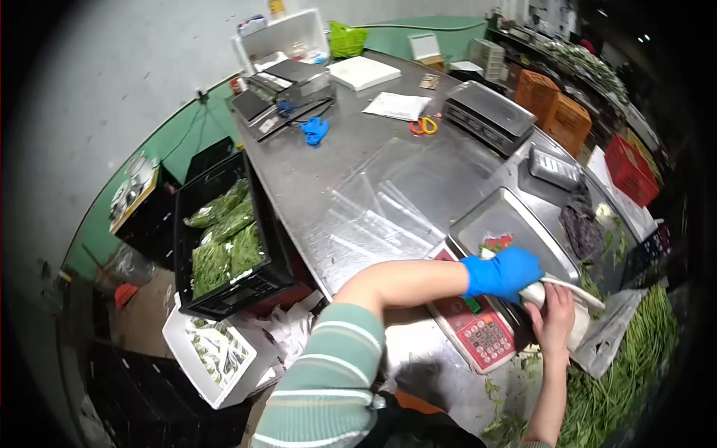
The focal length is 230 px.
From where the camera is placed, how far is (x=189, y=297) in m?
0.625

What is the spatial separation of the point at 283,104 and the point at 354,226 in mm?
636

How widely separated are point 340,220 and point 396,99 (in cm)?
60.7

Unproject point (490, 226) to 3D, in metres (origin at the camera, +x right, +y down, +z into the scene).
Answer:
(0.322, -0.005, 0.461)

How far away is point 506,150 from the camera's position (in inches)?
25.63

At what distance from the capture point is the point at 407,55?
72.23 inches

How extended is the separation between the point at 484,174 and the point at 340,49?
130.8 cm

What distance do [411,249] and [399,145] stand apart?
0.397 m

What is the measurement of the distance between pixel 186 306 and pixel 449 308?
0.773 m

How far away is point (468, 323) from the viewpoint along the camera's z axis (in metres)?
0.419

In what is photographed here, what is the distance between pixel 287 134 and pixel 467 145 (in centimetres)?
74.1

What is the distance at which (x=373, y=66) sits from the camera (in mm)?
1082

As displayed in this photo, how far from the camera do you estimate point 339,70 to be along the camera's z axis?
119.4 cm

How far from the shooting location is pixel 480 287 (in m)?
0.283

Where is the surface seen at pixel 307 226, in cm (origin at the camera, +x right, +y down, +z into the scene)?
(-12.7, -0.6, 65.4)

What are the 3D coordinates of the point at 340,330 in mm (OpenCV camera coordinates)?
(-11, 106, 220)

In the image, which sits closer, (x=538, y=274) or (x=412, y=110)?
(x=538, y=274)

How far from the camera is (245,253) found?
674 mm

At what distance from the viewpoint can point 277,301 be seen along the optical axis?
1.174 m

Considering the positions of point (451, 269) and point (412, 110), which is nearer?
point (451, 269)
